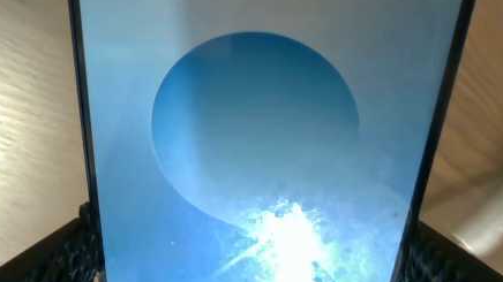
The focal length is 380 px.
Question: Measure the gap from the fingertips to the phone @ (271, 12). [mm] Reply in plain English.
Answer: The gap from the gripper tips to the phone @ (271, 12) is around 58 mm.

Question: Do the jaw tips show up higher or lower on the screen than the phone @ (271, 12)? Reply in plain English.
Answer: In the photo, the jaw tips appear lower than the phone @ (271, 12).

